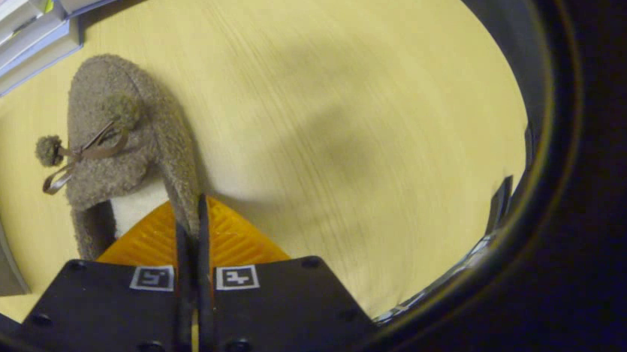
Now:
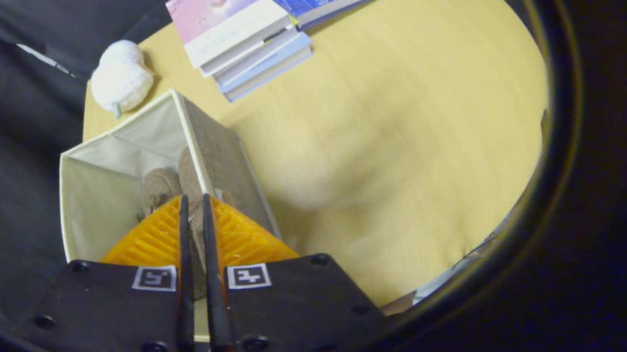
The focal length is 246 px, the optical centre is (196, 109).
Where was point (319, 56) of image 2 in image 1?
[88, 50]
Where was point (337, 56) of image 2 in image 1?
[103, 50]
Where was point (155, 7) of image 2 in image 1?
out of view
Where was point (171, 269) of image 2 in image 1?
on the gripper
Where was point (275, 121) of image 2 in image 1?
[19, 125]
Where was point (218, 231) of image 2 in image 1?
on the gripper
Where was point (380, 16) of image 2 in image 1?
out of view
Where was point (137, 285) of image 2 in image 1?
on the gripper
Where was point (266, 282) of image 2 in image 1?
on the gripper
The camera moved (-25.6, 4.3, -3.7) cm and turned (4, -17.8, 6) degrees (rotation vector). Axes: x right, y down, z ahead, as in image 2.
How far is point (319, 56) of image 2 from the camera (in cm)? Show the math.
In image 1: (88, 50)
Lens distortion: too large to triangulate
Depth by eye ≈ 35.9 cm
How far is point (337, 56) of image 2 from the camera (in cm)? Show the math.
In image 1: (103, 50)
Lens distortion: too large to triangulate
Depth by eye ≈ 34.3 cm
